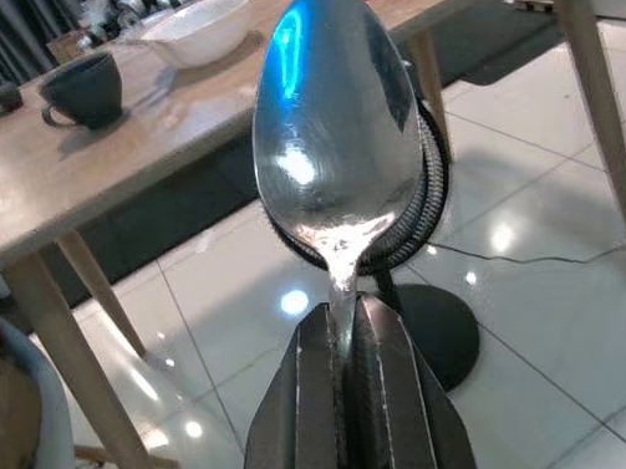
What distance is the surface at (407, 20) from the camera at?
0.510 m or so.
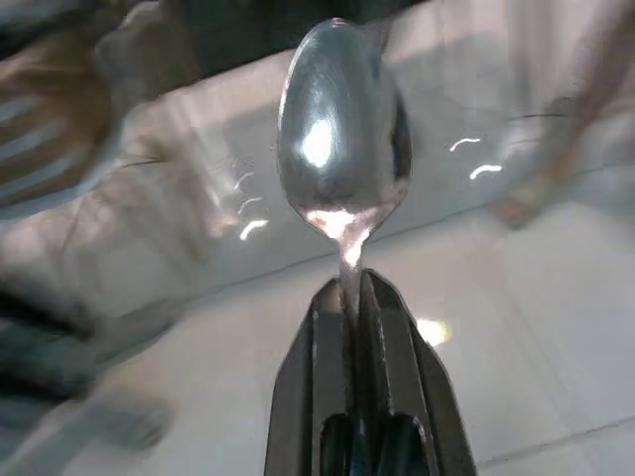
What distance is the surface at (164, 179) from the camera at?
0.949 m or so.
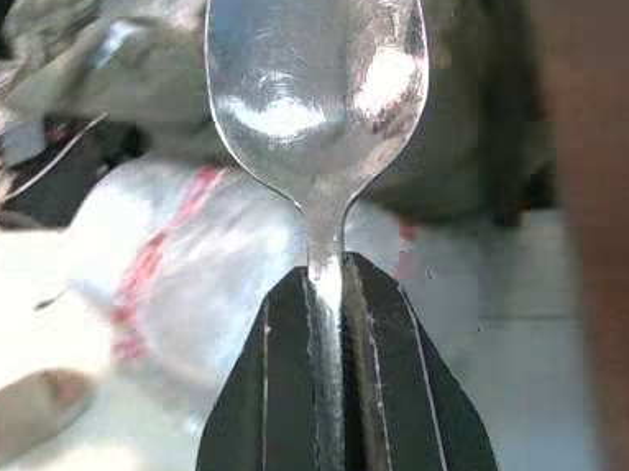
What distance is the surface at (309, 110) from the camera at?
0.127 m or so.
